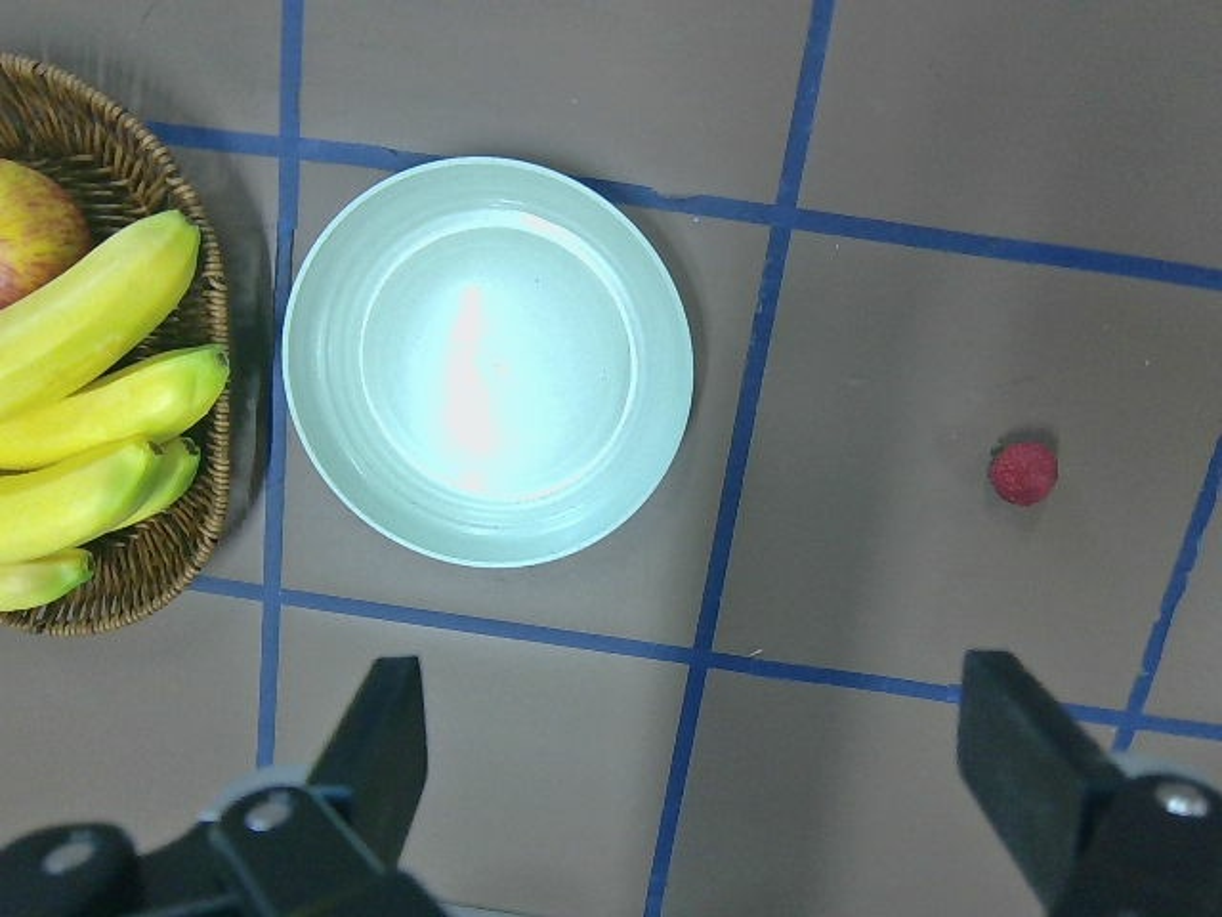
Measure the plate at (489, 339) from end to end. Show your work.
Physical size ~ 19.7 cm
Edges: (487, 157), (487, 566)
Apparent size = 566 - 157 = 409 px
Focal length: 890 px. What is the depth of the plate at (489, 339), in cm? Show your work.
Distance from the camera = focal length * physical size / apparent size = 890 * 19.7 / 409 = 42.9 cm
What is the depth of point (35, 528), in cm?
40.0
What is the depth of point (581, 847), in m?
0.53
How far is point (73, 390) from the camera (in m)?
0.40
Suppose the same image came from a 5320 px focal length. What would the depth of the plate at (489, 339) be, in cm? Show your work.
Distance from the camera = focal length * physical size / apparent size = 5320 * 19.7 / 409 = 256.2 cm
